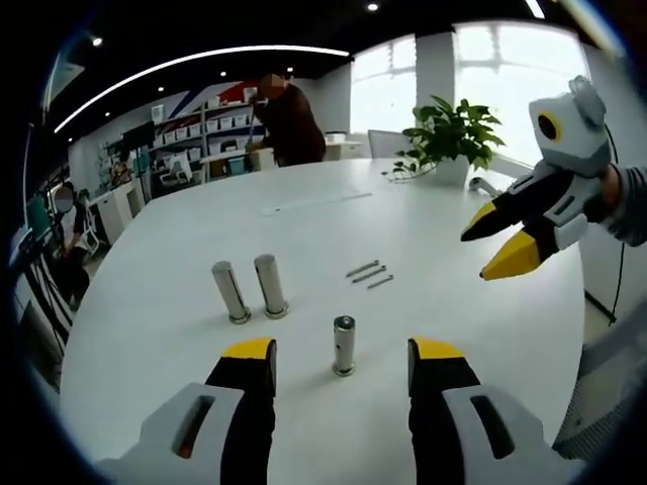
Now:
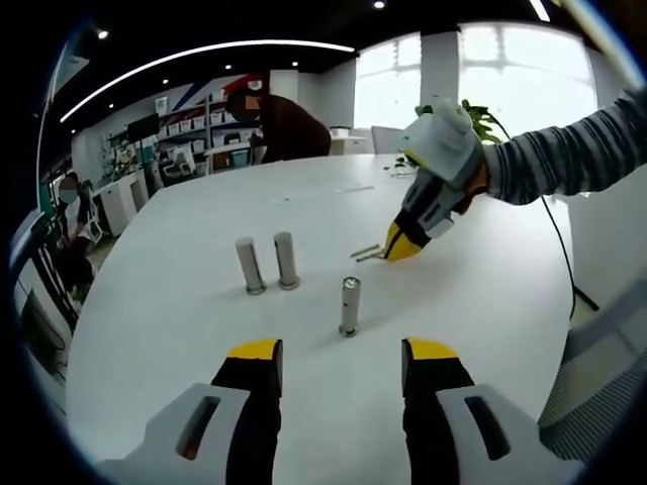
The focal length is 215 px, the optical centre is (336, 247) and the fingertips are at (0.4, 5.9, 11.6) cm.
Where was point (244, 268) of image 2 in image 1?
[224, 295]
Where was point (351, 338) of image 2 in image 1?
[347, 377]
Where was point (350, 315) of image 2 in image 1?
[345, 354]
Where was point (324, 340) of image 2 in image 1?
[317, 377]
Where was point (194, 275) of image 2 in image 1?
[177, 298]
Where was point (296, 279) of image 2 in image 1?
[284, 306]
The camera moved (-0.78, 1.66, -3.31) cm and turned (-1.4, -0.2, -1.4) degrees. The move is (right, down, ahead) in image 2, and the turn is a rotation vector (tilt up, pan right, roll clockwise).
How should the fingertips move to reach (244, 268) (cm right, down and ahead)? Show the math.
In image 1: (224, 295)
Lens distortion: too large to triangulate
Depth ≈ 21.5 cm
Right of the camera ≈ -9.9 cm
Down from the camera ≈ 2.2 cm
Offset = (right, down, depth) - fingertips = (-9.9, 2.2, 21.5) - (0.4, 5.9, 11.6) = (-10.3, -3.7, 9.9) cm
If I closed now, would that point be between the fingertips? no
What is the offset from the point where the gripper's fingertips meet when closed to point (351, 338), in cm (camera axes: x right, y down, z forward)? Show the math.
In image 1: (347, 377)
Lens distortion: too large to triangulate
Depth ≈ 18.6 cm
Right of the camera ≈ 1.4 cm
Down from the camera ≈ 8.5 cm
Offset = (right, down, depth) - fingertips = (1.4, 8.5, 18.6) - (0.4, 5.9, 11.6) = (1.0, 2.6, 7.0) cm
If I closed now, would that point be between the fingertips? no
